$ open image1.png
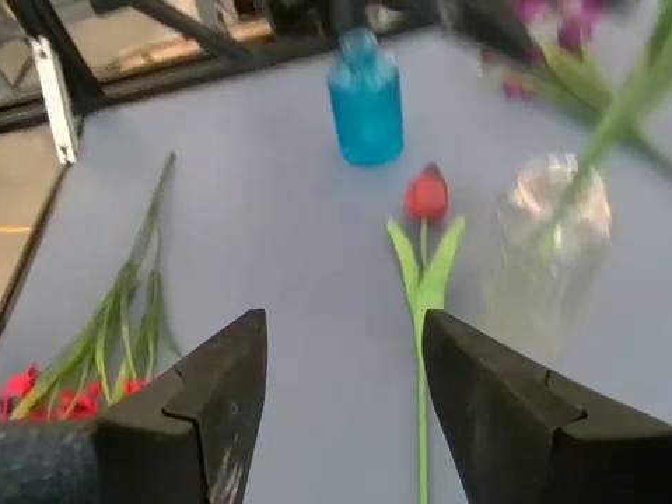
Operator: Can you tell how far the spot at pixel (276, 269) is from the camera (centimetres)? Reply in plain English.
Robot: Measured from the camera, the spot at pixel (276, 269) is 37.3cm away.
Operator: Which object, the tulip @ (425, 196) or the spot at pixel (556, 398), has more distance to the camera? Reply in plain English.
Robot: Of the tulip @ (425, 196) and the spot at pixel (556, 398), the more remote from the camera is the tulip @ (425, 196).
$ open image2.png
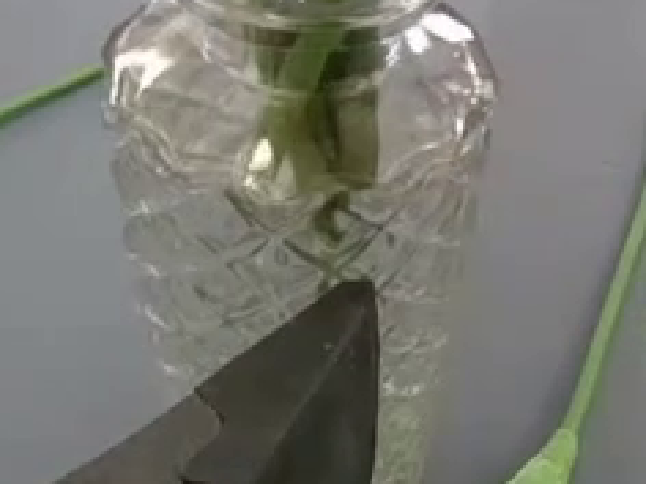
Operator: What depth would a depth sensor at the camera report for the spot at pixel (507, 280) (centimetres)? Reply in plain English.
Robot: The distance between the lens and the spot at pixel (507, 280) is 24.4cm.
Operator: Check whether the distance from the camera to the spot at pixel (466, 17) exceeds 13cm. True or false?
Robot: True
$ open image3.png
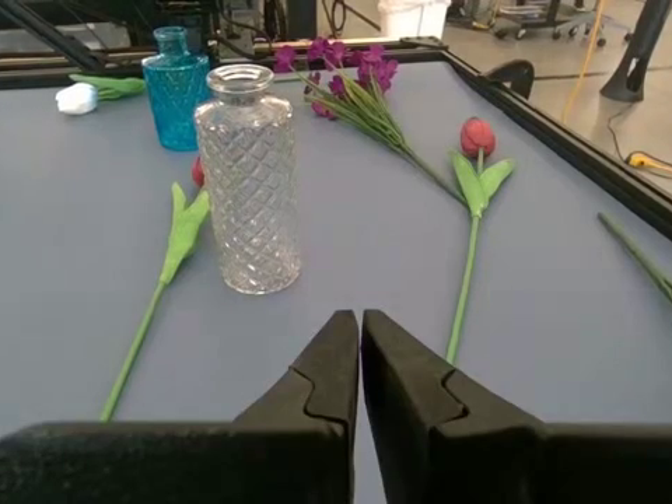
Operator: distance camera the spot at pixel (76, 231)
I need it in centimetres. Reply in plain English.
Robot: Seen from the camera, the spot at pixel (76, 231) lies at a depth of 34.0cm.
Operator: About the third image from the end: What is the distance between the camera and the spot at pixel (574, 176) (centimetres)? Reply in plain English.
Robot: As far as I can tell, the spot at pixel (574, 176) is 20.9cm from the camera.
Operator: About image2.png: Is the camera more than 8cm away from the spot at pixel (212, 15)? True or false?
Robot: True
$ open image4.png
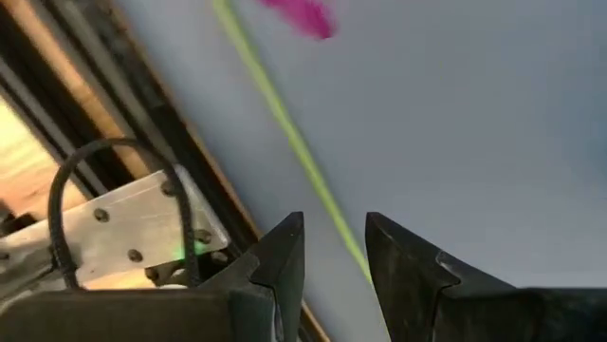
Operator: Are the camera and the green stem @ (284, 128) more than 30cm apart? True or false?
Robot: False
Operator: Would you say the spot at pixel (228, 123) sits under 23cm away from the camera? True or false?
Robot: True
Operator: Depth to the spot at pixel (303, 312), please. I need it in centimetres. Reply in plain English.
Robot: From the viewpoint of this photo, the spot at pixel (303, 312) is 18.9cm away.
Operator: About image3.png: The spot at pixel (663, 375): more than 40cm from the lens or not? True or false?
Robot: False
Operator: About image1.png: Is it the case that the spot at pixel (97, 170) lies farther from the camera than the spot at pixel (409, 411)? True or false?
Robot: True
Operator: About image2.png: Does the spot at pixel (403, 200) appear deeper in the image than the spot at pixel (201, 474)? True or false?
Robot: True
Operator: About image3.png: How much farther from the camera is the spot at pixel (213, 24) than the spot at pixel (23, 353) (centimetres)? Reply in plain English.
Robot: The spot at pixel (213, 24) sits deeper in the scene than the spot at pixel (23, 353), by 36.9cm.
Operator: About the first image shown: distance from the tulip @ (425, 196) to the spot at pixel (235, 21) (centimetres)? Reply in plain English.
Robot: The distance from the tulip @ (425, 196) to the spot at pixel (235, 21) is 51.4cm.
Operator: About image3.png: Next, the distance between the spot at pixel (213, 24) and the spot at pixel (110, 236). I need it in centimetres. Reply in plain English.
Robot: A string stretched from the spot at pixel (213, 24) to the spot at pixel (110, 236) would measure 41.0cm.
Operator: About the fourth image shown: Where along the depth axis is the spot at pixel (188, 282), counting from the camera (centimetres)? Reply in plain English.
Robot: The camera's distance to the spot at pixel (188, 282) comes out to 16.0cm.
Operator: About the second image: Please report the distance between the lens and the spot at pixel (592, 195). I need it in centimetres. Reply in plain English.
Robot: The photo places the spot at pixel (592, 195) at a depth of 26.5cm.
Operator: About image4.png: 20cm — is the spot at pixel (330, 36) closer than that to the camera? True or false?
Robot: True
